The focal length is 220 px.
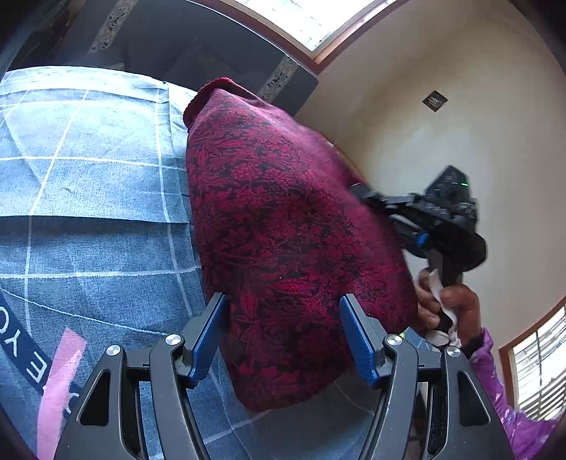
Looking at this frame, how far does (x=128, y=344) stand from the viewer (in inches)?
3.72

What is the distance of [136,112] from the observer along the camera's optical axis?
0.681ft

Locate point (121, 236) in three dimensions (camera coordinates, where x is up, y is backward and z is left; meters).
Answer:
(0.002, -0.128, 0.120)

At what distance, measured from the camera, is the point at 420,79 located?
1.27 metres

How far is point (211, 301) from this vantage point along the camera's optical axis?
103 millimetres

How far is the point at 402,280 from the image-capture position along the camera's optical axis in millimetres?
163

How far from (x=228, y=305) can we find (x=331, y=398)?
0.15m

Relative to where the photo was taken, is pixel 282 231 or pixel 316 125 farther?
pixel 316 125

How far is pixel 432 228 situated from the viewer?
6.42 inches

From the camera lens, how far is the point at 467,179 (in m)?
0.17

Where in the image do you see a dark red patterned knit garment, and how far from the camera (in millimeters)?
(283, 226), 122 millimeters

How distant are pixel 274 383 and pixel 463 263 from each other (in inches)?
7.66

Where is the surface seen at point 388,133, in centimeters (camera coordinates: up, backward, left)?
(92.2, -157.0, -91.2)

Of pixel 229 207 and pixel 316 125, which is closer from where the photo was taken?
pixel 229 207

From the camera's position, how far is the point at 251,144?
0.445ft

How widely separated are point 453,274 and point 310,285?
6.38 inches

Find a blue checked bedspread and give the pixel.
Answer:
(88, 184)

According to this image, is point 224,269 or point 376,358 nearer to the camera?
point 376,358

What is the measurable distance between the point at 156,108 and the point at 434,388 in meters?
0.40
